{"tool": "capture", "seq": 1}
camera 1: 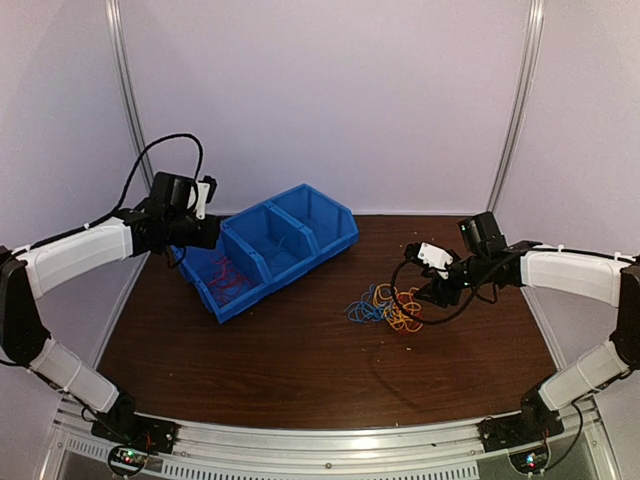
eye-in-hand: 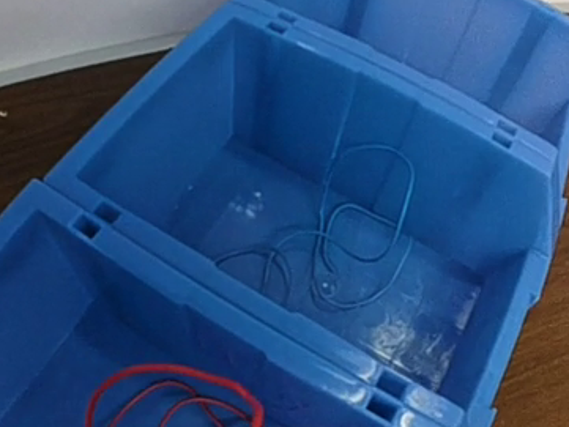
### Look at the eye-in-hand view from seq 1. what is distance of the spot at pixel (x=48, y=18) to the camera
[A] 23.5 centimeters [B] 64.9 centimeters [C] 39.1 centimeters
C

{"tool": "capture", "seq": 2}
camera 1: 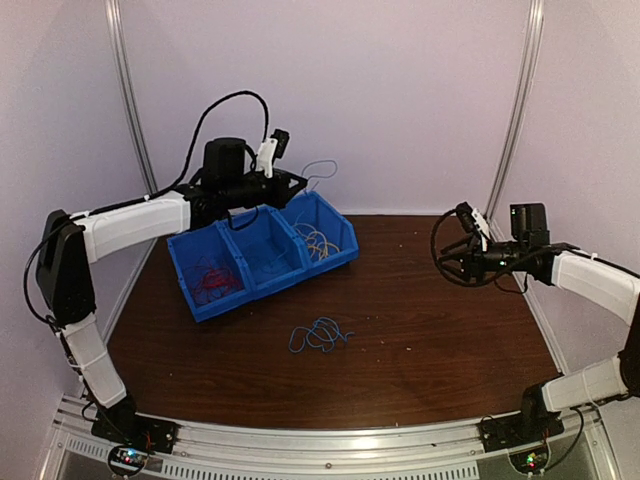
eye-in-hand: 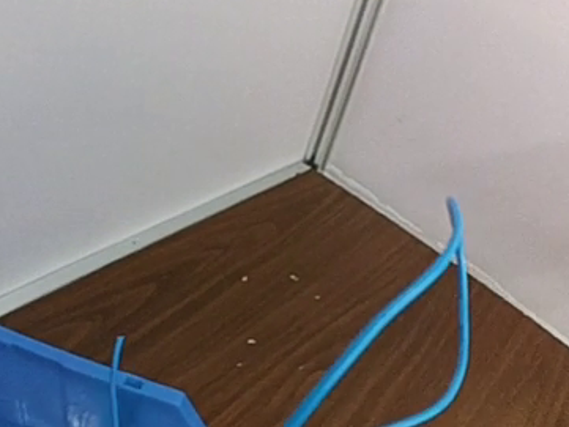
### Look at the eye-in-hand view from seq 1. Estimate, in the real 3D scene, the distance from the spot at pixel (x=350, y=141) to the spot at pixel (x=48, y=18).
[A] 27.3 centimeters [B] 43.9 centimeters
A

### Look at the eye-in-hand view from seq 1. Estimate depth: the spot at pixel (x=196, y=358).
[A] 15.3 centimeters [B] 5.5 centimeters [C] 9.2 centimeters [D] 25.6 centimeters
D

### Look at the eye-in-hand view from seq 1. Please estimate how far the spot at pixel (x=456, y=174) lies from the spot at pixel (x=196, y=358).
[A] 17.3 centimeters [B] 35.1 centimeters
A

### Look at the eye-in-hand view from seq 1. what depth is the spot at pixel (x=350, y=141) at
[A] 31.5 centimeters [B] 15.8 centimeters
A

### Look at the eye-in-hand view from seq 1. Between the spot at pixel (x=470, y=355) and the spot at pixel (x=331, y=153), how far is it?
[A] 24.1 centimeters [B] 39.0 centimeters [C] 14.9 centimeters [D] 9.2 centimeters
C

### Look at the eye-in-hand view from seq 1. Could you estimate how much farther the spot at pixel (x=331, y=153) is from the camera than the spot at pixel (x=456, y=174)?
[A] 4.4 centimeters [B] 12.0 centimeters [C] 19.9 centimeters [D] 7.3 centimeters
A

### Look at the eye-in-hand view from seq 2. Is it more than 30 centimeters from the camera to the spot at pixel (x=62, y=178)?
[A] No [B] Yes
B

